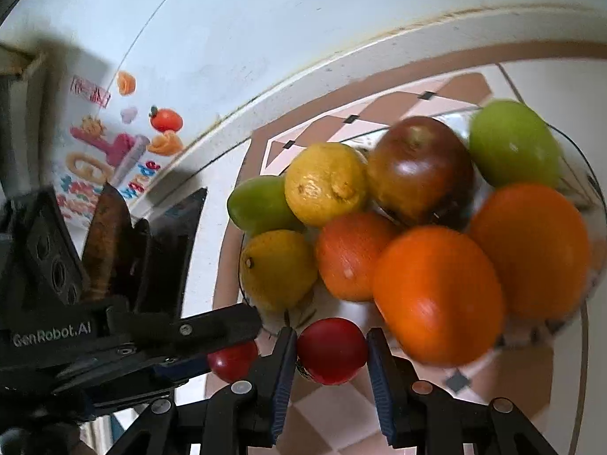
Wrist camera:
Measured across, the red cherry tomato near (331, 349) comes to 1.2 in.
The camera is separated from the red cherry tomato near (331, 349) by 4.3 in.
